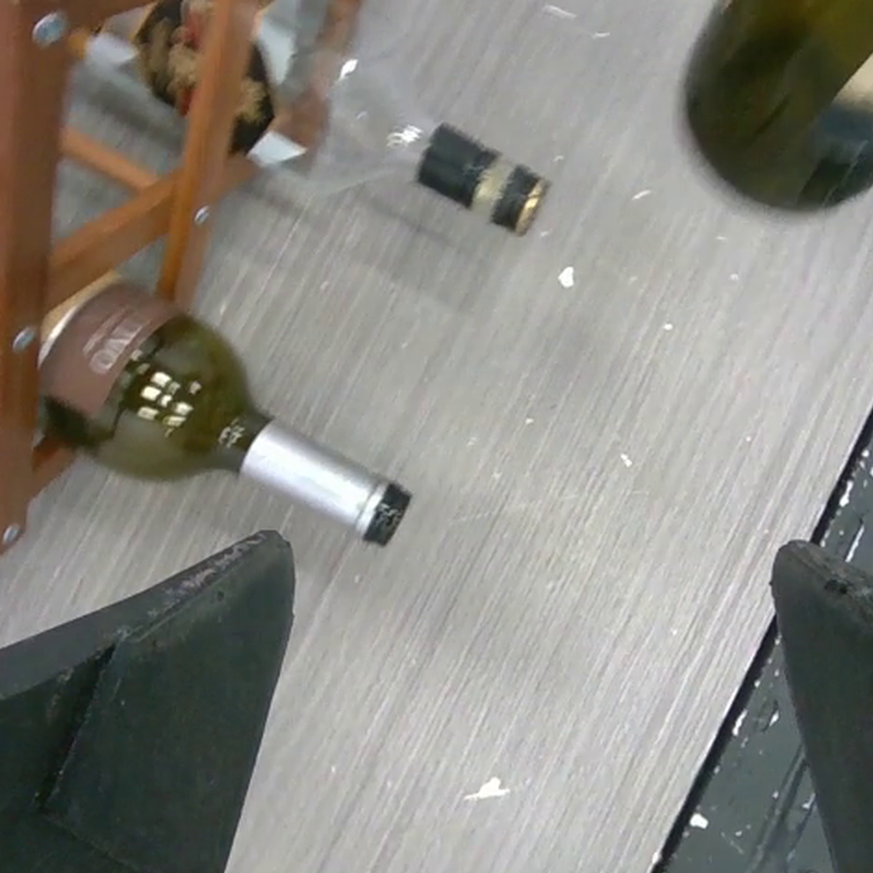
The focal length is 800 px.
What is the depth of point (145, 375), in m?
0.314
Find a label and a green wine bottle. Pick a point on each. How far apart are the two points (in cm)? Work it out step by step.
Label: pixel (119, 316), depth ≈ 31.1 cm
Green wine bottle: pixel (829, 82), depth ≈ 18.9 cm
Difference in the image plane ≈ 23.6 cm
Depth difference = 31.1 − 18.9 = 12.2 cm
Distance = √(difference in the image plane² + depth difference²) = √(23.6² + 12.2²) = 26.6 cm
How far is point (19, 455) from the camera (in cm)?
30.0
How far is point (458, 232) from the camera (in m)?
0.438
